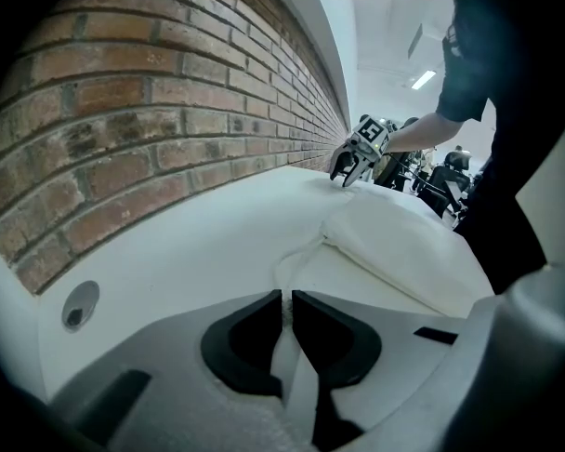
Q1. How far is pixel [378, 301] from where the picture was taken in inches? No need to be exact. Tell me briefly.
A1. I'd estimate 4 in.

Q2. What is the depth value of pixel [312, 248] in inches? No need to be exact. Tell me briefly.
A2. Roughly 7 in from the viewpoint.

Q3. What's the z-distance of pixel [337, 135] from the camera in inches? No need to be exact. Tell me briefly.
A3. Pixel [337, 135] sits about 73 in away.

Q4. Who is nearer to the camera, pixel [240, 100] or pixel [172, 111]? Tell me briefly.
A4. The nearer one is pixel [172, 111].

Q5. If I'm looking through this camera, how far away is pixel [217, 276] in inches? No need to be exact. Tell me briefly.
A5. About 5 in from the camera.

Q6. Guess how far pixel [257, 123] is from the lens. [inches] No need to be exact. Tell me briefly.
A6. Maybe 14 in.

